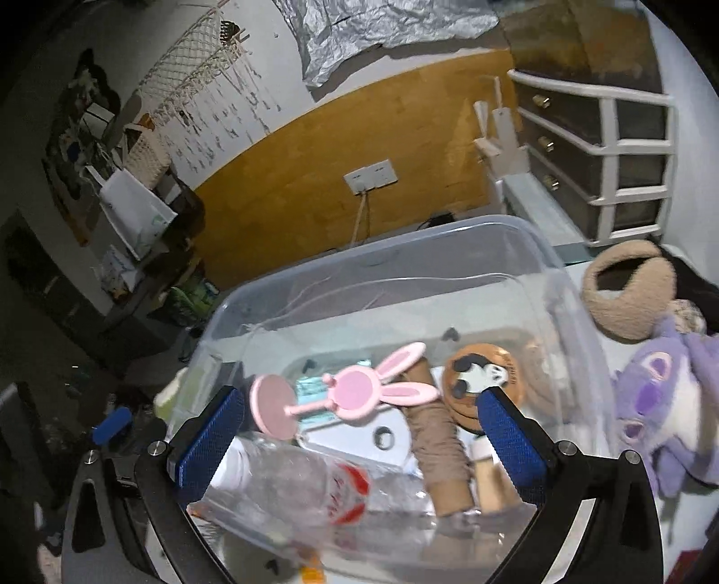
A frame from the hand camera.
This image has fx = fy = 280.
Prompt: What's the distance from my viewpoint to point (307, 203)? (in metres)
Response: That's 0.982 metres.

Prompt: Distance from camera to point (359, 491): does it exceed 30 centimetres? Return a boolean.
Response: False

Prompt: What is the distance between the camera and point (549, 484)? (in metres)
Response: That's 0.053 metres.

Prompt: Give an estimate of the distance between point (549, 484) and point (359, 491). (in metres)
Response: It's about 0.166 metres.

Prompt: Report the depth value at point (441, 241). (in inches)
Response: The camera is 9.3 inches from point (441, 241).

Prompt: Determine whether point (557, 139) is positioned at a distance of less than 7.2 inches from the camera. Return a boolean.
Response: False

